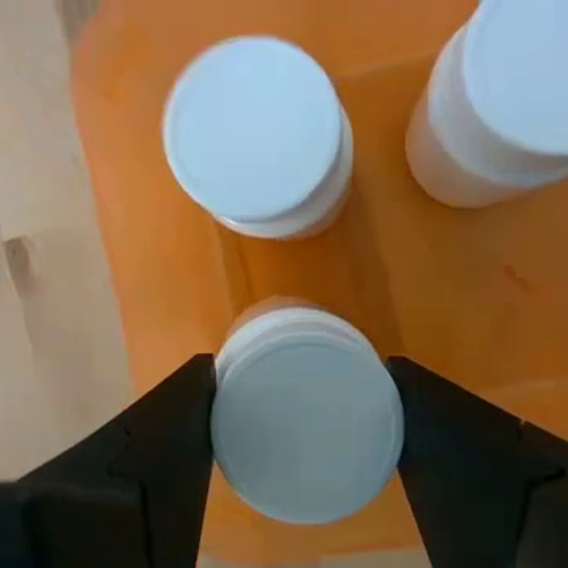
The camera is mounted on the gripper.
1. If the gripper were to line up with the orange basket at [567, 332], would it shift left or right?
Right.
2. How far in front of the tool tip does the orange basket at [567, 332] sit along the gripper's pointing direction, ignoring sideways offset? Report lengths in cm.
Approximately 5.5 centimetres.
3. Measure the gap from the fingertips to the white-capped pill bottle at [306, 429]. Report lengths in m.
Approximately 0.014 metres.
